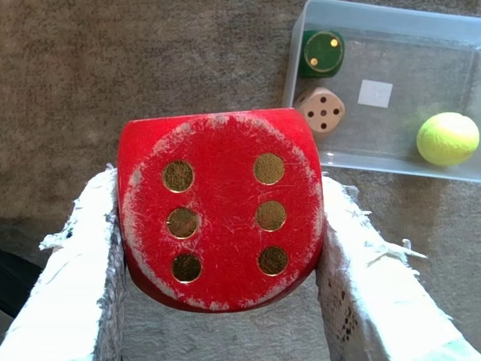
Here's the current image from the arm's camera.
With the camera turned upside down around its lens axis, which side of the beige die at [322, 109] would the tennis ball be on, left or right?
Left
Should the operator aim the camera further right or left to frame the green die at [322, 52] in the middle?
Right
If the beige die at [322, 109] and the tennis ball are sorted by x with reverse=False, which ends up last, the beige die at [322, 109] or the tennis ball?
The tennis ball
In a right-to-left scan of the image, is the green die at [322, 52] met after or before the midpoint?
Before
